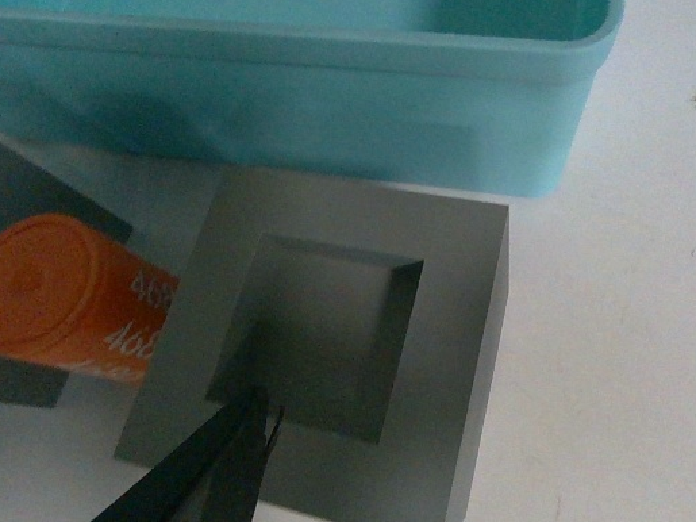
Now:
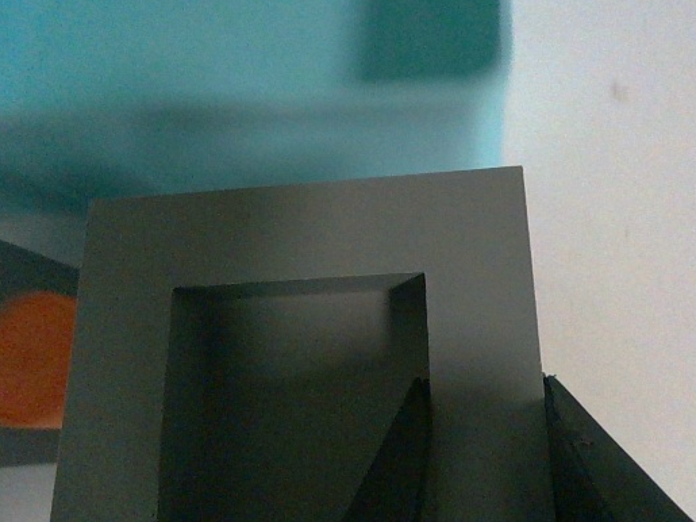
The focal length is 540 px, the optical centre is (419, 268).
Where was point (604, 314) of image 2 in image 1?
[656, 333]
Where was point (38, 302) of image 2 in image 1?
[62, 223]
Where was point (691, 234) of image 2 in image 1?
out of view
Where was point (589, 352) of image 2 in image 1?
[634, 371]
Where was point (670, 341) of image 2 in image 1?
out of view
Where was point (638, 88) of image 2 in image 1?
out of view
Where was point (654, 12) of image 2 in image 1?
out of view
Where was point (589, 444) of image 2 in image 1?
on the gripper
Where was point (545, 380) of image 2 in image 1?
on the gripper
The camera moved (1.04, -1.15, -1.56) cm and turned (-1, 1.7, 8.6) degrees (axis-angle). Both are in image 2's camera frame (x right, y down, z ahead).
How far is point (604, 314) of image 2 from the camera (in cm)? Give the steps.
In image 1: (656, 333)
Lens distortion: small
Without the rotation = (656, 333) rotated by (1, -1.7, -8.6) degrees = (643, 288)
Shift in x = 643 - 604 = 39 px
Pixels from centre = 643 - 419 = 224 px
Depth = (focal length × move right - pixels from centre × move ahead) / shift = (540 × 1.04 - 224 × (-1.56)) / 39 = (561.6 - (-349.44)) / 39 = 911.04 / 39 = 23.4 cm
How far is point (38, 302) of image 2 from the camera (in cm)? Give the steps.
In image 1: (62, 223)
Lens distortion: small
Without the rotation = (62, 223) rotated by (1, -1.7, -8.6) degrees = (35, 269)
Shift in y = 269 - 302 = -33 px
Pixels from centre = 269 - 268 = 1 px
Depth = (focal length × move down - pixels from centre × move ahead) / shift = (540 × (-1.15) - 1 × (-1.56)) / (-33) = (-621 - (-1.56)) / (-33) = -619.44 / (-33) = 18.8 cm
